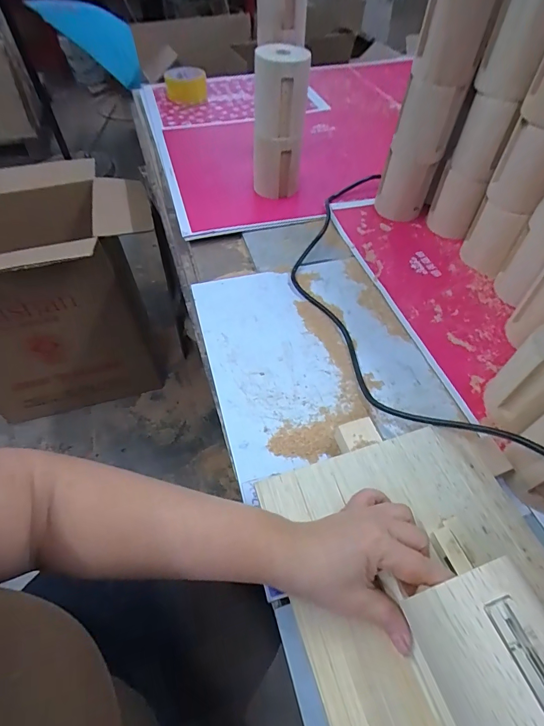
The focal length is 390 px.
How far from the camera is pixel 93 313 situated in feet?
3.090

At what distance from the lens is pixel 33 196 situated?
0.927 metres

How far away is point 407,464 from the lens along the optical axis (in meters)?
0.364

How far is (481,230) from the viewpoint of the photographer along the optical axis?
0.568 m

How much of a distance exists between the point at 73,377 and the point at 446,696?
1.098 m

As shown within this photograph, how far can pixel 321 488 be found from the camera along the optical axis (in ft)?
1.136

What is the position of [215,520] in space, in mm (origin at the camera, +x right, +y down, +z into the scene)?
(-39, 110, 269)

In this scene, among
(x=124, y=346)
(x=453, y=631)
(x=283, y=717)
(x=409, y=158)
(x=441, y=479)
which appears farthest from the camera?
(x=124, y=346)

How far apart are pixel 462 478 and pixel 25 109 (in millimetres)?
2498

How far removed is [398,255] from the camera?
1.997 feet

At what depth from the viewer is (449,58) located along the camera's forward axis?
1.602 ft

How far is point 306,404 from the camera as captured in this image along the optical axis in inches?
17.10

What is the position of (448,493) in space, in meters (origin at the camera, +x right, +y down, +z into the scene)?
(0.158, 0.117, 0.347)

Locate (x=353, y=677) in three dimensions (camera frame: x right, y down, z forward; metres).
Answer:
(0.056, 0.216, 0.265)

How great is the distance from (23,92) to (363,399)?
2.315 meters

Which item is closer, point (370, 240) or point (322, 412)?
point (322, 412)

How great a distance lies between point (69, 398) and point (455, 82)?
117.3 centimetres

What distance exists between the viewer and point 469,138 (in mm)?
548

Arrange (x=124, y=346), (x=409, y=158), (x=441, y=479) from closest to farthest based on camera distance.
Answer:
(x=441, y=479), (x=409, y=158), (x=124, y=346)

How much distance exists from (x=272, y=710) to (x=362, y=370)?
764 mm

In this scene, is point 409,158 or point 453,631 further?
point 409,158

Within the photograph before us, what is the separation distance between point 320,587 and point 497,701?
10.6 cm

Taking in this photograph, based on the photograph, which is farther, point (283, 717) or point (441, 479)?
point (283, 717)
